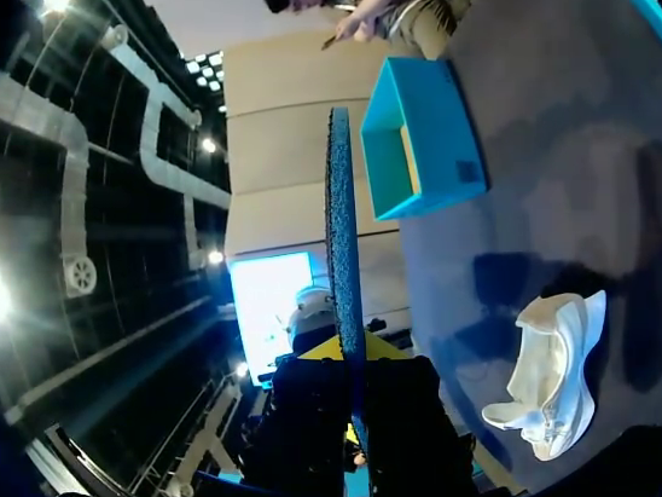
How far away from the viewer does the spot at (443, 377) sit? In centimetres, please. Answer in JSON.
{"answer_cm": 70.2}
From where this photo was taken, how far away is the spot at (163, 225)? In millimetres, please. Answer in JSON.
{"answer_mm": 4133}
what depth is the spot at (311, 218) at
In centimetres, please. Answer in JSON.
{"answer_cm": 210.7}
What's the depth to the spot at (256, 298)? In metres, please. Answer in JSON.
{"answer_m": 1.891}
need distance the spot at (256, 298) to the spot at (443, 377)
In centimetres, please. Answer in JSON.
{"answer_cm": 151.5}
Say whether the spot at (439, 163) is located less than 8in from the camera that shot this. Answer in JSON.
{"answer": false}
